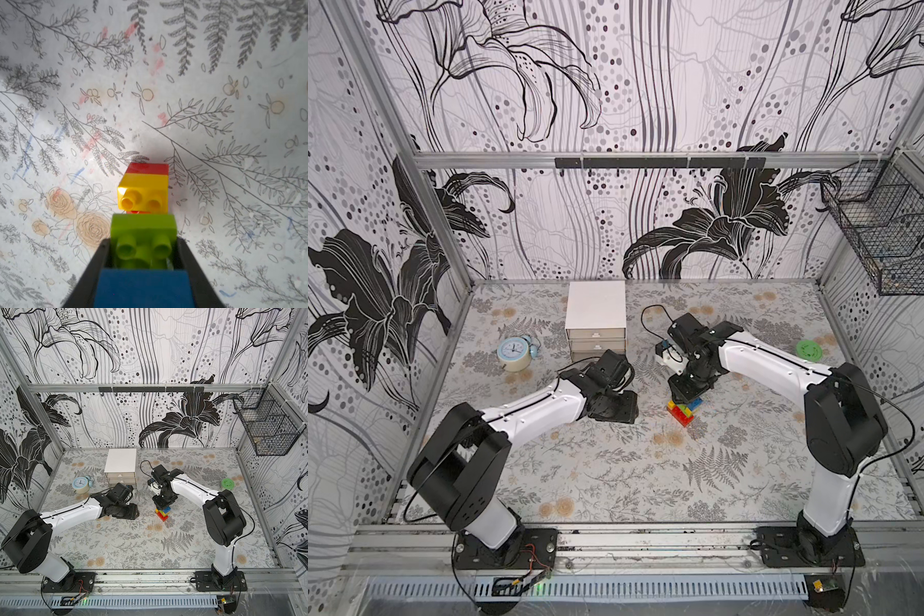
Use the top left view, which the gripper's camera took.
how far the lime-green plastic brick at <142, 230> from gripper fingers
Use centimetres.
1.5 centimetres.

